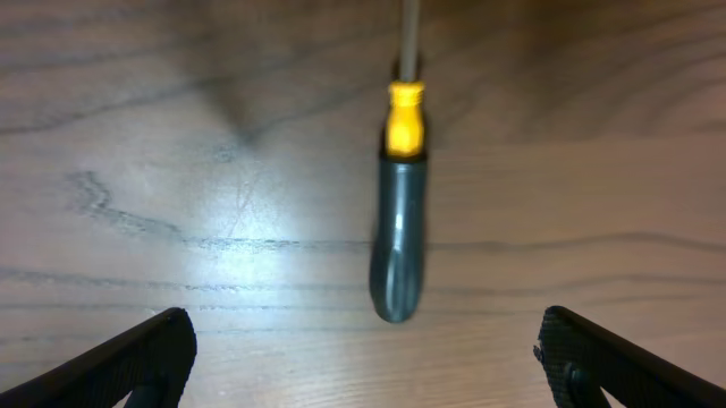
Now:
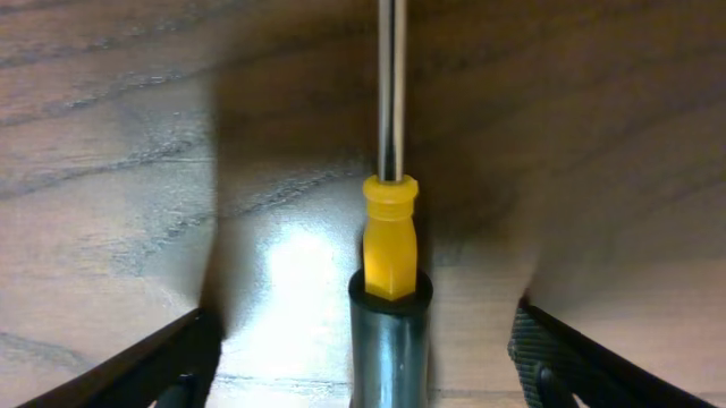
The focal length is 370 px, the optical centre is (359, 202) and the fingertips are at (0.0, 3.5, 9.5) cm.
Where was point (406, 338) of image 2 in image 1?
[416, 180]
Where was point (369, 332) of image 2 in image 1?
[390, 178]
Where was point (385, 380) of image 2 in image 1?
[400, 210]
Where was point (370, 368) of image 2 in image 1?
[389, 202]
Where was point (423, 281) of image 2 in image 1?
[423, 148]
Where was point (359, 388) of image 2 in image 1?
[379, 216]
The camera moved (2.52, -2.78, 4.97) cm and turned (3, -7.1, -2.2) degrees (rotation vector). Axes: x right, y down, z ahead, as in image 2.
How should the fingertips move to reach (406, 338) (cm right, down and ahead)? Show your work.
Match in image 1: (416, 180)
Lens distortion: small
With the camera's turn undone = (416, 180) rotated by (-3, 7.1, 2.2) degrees = (464, 202)
Parallax in y = 202 - 338 = -136 px
Pixels from centre = 202 - 202 = 0 px
Depth = (focal length * move down - pixels from centre * move ahead) / parallax = (370 * (-2.78) - 0 * 4.97) / (-136) = (-1028.6 - 0) / (-136) = -1028.6 / (-136) = 7.6 cm
Right of the camera = (x - centre x) * depth / focal length = (406 - 359) * 7.6 / 370 = 1.0 cm
Down from the camera = (y - centre y) * depth / focal length = (338 - 202) * 7.6 / 370 = 2.8 cm
Offset = (right, down, depth) - fingertips = (1.0, 2.8, 7.6) - (0.0, 3.5, 9.5) = (1.0, -0.7, -1.9) cm
Between the fingers? maybe
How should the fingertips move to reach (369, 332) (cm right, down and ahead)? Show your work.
Match in image 1: (390, 178)
Lens distortion: small
With the camera's turn undone = (390, 178) rotated by (-3, 7.1, 2.2) degrees = (437, 199)
Parallax in y = 199 - 332 = -133 px
Pixels from centre = 199 - 202 = -3 px
Depth = (focal length * move down - pixels from centre * move ahead) / parallax = (370 * (-2.78) - (-3) * 4.97) / (-133) = (-1028.6 - (-14.91)) / (-133) = -1013.69 / (-133) = 7.6 cm
Right of the camera = (x - centre x) * depth / focal length = (369 - 359) * 7.6 / 370 = 0.2 cm
Down from the camera = (y - centre y) * depth / focal length = (332 - 202) * 7.6 / 370 = 2.7 cm
Offset = (right, down, depth) - fingertips = (0.2, 2.7, 7.6) - (0.0, 3.5, 9.5) = (0.2, -0.8, -1.9) cm
Between the fingers? maybe
